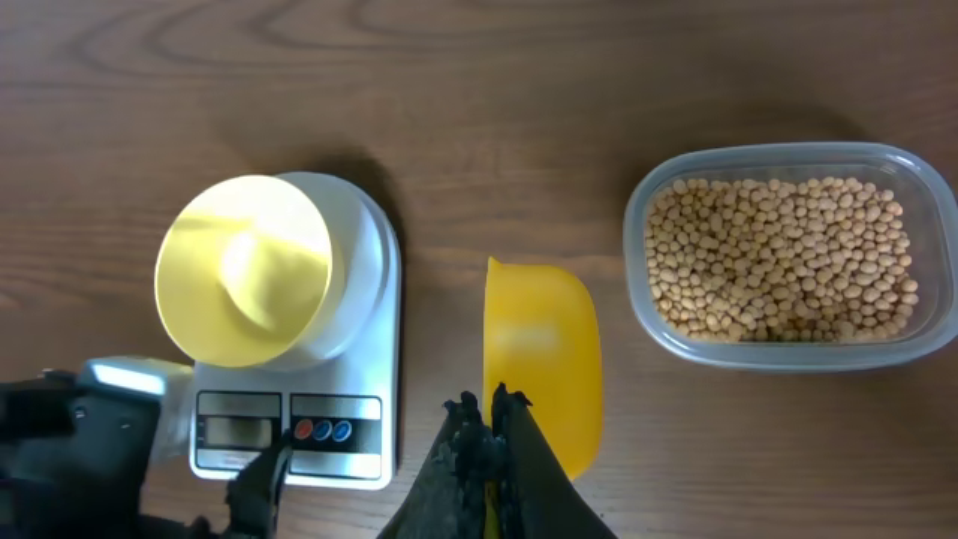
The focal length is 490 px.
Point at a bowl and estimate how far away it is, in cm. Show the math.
Location: (883, 165)
Edge pixels: (791, 144), (791, 370)
Apparent size = 370 - 144 = 226 px
True size ~ 12.1 cm
Distance = focal length * true size / apparent size = 490 * 12.1 / 226 = 26.2 cm
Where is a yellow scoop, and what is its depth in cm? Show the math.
Location: (541, 336)
Edge pixels: (484, 369), (600, 369)
Apparent size = 600 - 484 = 116 px
True size ~ 2.8 cm
Distance = focal length * true size / apparent size = 490 * 2.8 / 116 = 11.8 cm
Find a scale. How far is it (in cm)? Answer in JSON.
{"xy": [321, 394], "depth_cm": 33.3}
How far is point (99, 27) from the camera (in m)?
0.469
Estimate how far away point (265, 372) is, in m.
0.341
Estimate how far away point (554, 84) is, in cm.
37.3
